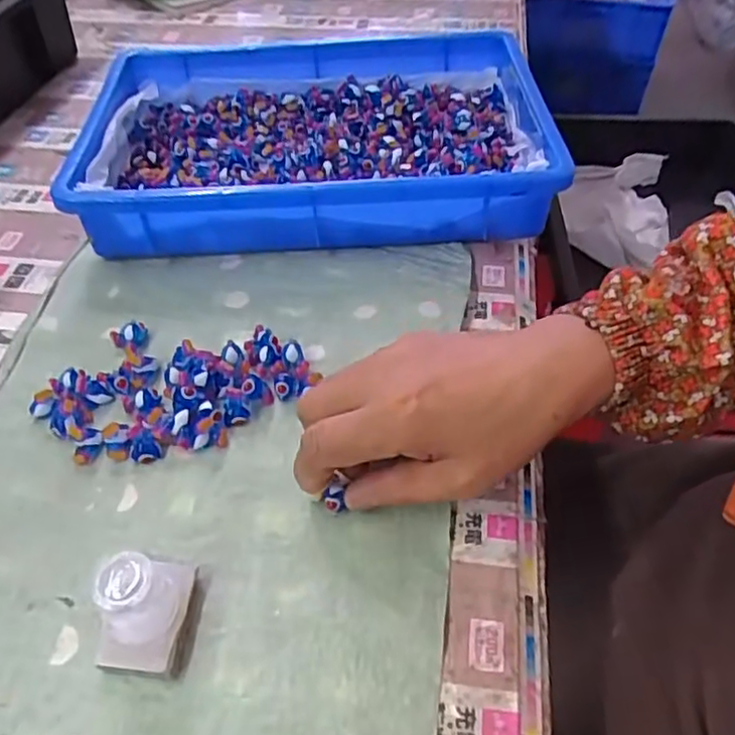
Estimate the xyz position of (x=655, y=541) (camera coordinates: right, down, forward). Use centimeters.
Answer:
(18.2, 11.0, 41.2)

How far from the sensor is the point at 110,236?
0.470 m

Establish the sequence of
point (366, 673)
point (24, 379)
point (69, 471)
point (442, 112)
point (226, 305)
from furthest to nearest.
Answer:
1. point (442, 112)
2. point (226, 305)
3. point (24, 379)
4. point (69, 471)
5. point (366, 673)

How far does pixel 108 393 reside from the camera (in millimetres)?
402

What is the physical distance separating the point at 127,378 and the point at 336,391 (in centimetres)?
15.6

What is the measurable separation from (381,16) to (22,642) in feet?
2.330

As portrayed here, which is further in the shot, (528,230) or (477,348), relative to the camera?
(528,230)

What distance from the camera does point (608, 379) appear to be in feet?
1.022

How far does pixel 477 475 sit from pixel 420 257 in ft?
0.738

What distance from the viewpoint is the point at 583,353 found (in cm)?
31.4

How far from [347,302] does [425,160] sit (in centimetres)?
14.8

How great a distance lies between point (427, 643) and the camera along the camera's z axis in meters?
0.304

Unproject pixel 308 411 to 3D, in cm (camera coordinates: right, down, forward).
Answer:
(-3.0, 2.2, 33.1)

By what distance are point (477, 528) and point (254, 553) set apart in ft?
0.385

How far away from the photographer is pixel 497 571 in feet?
1.074

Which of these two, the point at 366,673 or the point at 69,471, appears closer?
the point at 366,673

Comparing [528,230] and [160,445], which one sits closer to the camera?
[160,445]

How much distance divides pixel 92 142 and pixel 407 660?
0.417 metres

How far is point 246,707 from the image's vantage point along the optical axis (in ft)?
0.950

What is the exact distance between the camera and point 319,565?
0.331 metres

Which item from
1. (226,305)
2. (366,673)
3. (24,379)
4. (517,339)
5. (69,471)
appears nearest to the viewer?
(366,673)

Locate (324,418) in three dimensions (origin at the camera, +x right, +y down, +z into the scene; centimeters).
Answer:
(-2.1, 2.5, 31.9)

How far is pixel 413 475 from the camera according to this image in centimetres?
31.9
